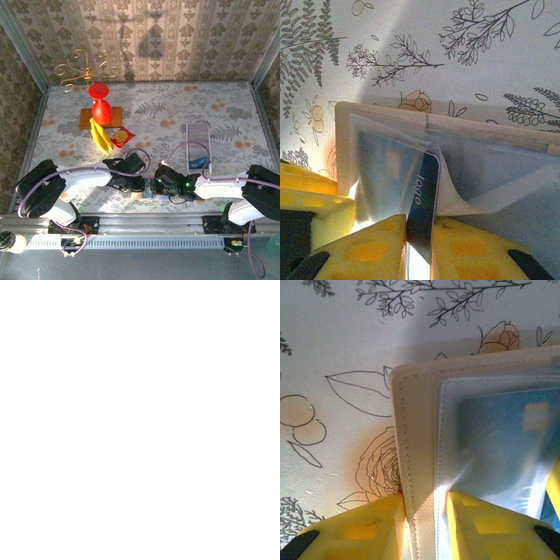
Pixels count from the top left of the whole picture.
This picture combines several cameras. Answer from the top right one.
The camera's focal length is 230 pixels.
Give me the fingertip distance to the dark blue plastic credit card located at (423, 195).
0.016 m
